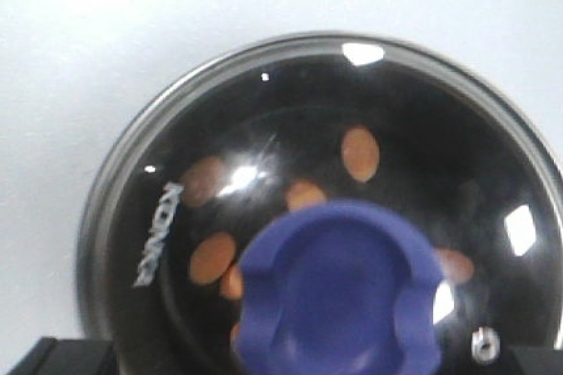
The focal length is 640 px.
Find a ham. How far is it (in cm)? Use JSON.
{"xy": [361, 152], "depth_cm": 30.1}
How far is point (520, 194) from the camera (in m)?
0.233
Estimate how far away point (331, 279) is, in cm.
17.9
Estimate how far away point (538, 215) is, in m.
0.227
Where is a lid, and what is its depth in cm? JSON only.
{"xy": [332, 277], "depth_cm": 17.8}
